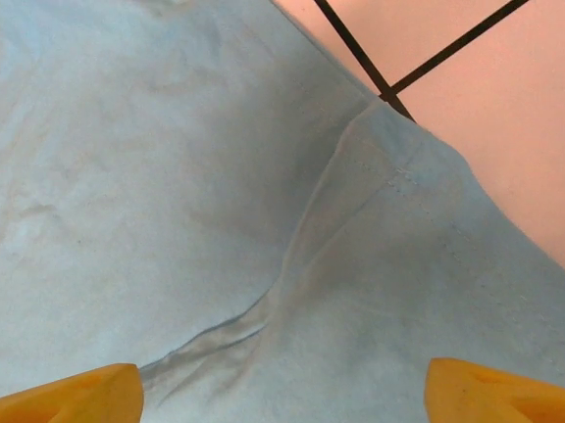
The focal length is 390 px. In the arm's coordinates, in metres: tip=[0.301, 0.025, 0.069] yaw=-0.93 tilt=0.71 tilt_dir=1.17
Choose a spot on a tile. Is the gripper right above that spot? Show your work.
Tile: pixel (509, 97)
Spot straight below the gripper: (344, 347)
Gap right in the image ≈ 0.062 m
Gap up in the image ≈ 0.086 m
Image right, in the arm's axes = (cos(yaw), sin(yaw)) = (cos(-0.93), sin(-0.93)) = (0.598, -0.802)
Image up, in the arm's axes = (-sin(yaw), cos(yaw)) = (0.802, 0.598)
Move = gap right × image right + gap up × image up = 0.062 × (0.598, -0.802) + 0.086 × (0.802, 0.598) = (0.106, 0.002) m
Target = tip + move = (0.301, 0.025) + (0.106, 0.002) = (0.407, 0.027) m
Distance to move = √(0.106² + 0.002²) = 0.106 m
Lined up (within 0.02 m)? 0.106 ≥ 0.02, so no
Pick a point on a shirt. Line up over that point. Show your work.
Shirt: pixel (156, 196)
Spot straight below the gripper: (344, 347)
Gap right in the image ≈ -0.089 m
Gap up in the image ≈ 0.069 m
Image right, in the arm's axes = (cos(yaw), sin(yaw)) = (cos(-0.93), sin(-0.93)) = (0.598, -0.802)
Image up, in the arm's axes = (-sin(yaw), cos(yaw)) = (0.802, 0.598)
Move = gap right × image right + gap up × image up = -0.089 × (0.598, -0.802) + 0.069 × (0.802, 0.598) = (0.002, 0.113) m
Target = tip + move = (0.301, 0.025) + (0.002, 0.113) = (0.303, 0.138) m
Distance to move = √(0.002² + 0.113²) = 0.113 m
Lined up before moving (within 0.02 m)? 0.113 ≥ 0.02, so no
